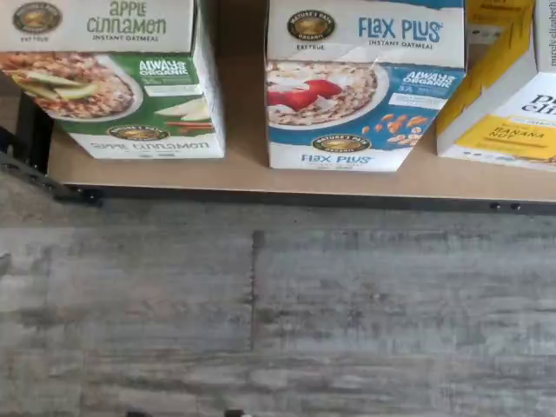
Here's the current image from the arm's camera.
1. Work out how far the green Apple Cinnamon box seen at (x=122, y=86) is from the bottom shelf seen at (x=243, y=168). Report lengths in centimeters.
About 18.4 cm.
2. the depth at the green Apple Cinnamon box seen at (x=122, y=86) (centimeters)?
About 35.3 cm.
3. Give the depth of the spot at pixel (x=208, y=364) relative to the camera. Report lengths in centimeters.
About 56.5 cm.
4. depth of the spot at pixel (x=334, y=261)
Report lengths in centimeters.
About 58.3 cm.
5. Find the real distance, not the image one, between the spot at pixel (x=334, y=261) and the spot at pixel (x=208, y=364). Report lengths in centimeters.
About 17.7 cm.
